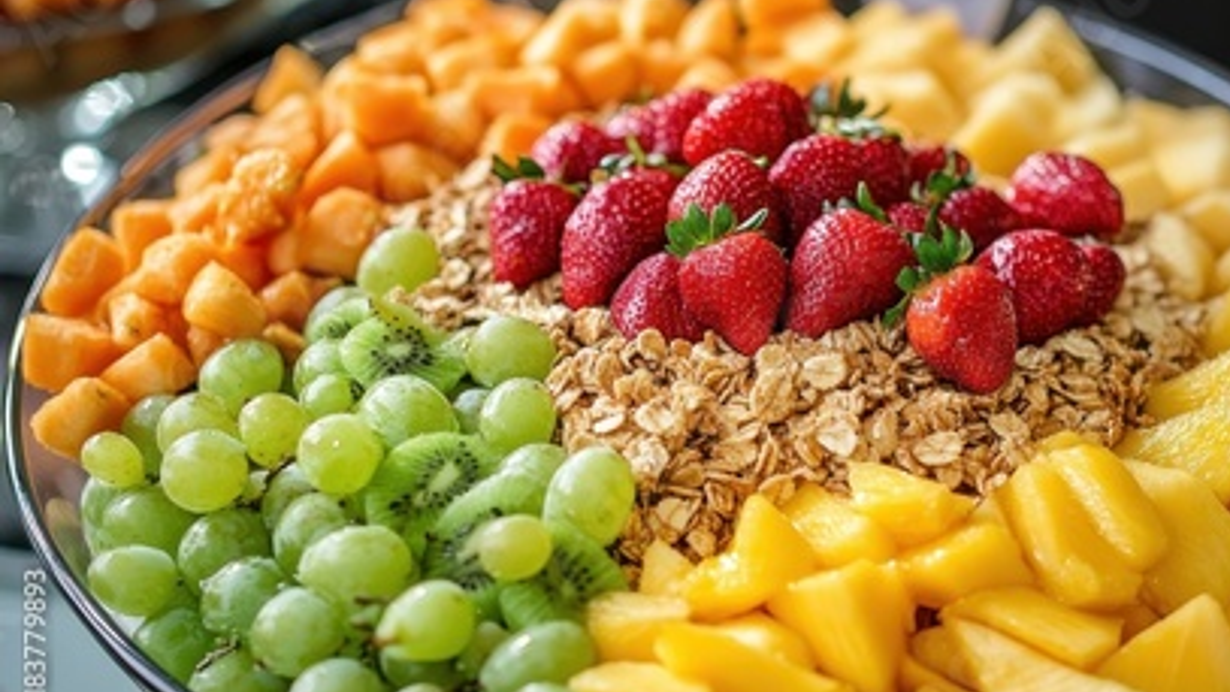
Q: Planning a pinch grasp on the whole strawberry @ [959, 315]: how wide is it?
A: 2.5 cm
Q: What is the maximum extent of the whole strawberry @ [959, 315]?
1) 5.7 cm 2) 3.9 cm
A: 2) 3.9 cm
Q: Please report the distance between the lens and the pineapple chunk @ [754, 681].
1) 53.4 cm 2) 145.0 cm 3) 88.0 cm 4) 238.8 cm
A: 1) 53.4 cm
